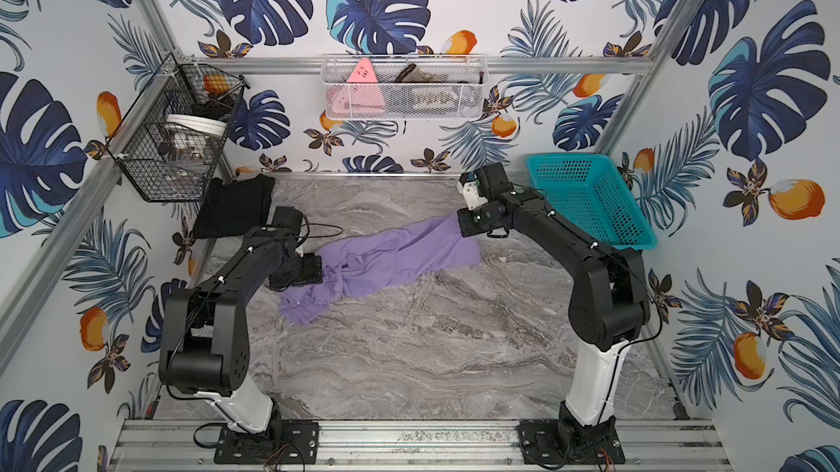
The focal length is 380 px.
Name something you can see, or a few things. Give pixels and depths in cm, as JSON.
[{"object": "purple t-shirt", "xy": [352, 266], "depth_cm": 102.0}, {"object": "pink triangular item", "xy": [362, 95], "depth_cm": 88.3}, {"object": "white bowl in basket", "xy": [200, 125], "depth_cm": 81.4}, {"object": "aluminium frame bar", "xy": [423, 63], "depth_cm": 94.2}, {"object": "black wire basket", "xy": [168, 151], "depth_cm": 94.8}, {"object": "folded black t-shirt", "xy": [244, 200], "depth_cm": 113.8}]
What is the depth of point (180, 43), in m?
0.929
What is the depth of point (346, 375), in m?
0.850
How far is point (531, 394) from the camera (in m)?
0.828
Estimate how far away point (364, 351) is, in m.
0.882
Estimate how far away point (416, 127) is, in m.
1.139
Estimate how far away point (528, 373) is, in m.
0.855
